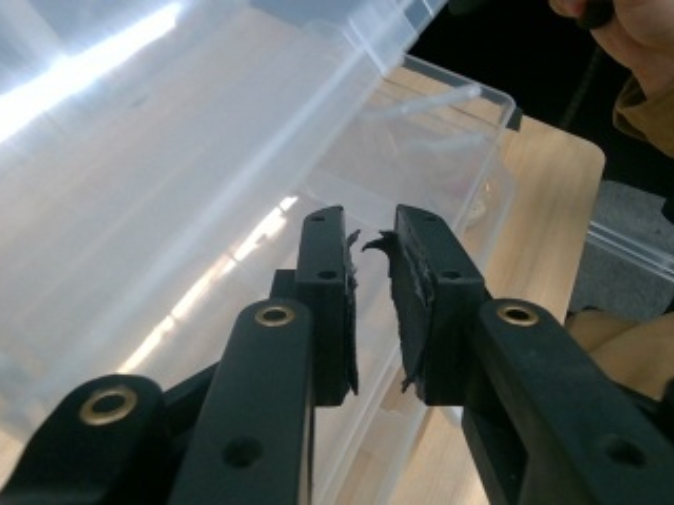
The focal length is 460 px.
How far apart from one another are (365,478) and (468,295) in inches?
10.93

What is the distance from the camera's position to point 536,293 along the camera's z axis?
1.369 feet

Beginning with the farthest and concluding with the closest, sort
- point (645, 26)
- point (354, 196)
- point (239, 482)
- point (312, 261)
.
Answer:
point (354, 196) → point (645, 26) → point (312, 261) → point (239, 482)

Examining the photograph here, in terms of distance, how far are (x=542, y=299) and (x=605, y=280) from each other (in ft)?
3.256

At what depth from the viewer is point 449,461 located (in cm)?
32.9

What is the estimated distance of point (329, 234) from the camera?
101 mm

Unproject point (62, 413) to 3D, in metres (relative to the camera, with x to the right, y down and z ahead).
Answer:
(-0.035, 0.021, 0.058)

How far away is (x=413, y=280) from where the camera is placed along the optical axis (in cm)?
9.7

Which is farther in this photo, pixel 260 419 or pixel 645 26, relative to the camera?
pixel 645 26

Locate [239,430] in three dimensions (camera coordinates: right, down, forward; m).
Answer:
(-0.012, 0.021, 0.054)

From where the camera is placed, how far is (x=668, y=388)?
0.202 ft

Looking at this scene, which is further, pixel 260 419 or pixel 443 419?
pixel 443 419

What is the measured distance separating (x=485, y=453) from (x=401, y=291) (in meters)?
0.043

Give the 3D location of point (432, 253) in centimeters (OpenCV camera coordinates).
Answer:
(1.9, 0.0, 9.1)

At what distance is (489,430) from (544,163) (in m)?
0.510

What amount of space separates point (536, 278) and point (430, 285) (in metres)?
0.381

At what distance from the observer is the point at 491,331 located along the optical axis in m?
0.073

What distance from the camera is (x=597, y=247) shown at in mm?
1299

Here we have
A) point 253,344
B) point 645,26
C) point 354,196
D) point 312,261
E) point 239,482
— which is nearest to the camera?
point 239,482

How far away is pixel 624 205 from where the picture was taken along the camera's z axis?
139.1 centimetres

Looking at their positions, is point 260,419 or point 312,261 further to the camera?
point 312,261

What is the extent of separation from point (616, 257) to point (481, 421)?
1432 mm

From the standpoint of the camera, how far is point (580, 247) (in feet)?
1.494
